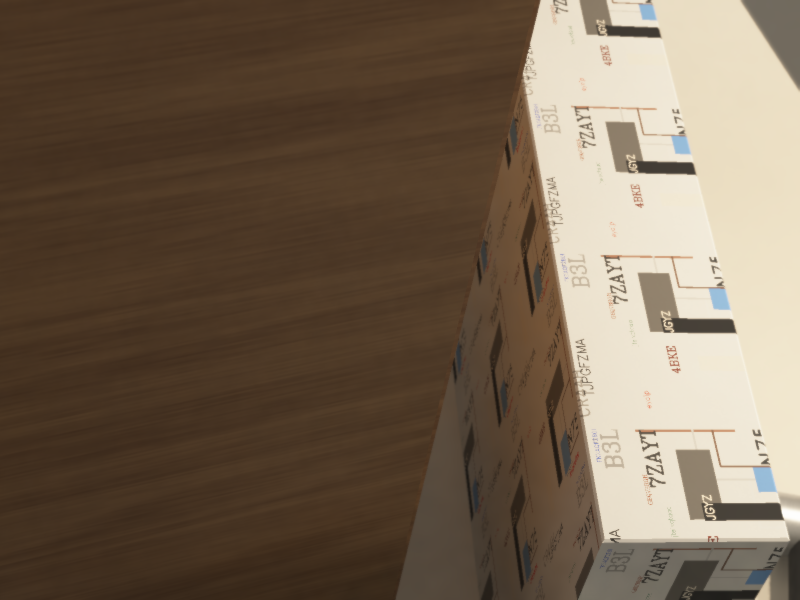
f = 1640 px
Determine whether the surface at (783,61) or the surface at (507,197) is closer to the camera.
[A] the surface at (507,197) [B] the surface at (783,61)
A

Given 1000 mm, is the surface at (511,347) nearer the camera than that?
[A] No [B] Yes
B

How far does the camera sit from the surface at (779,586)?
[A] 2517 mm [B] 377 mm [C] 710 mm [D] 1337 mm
C

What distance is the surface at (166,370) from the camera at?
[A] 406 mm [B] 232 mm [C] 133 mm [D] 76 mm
A

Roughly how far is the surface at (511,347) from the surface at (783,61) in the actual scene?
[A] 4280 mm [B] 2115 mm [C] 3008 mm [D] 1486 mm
D

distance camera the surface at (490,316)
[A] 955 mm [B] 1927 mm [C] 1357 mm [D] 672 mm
D

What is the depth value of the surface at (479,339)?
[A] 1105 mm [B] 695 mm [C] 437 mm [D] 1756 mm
B

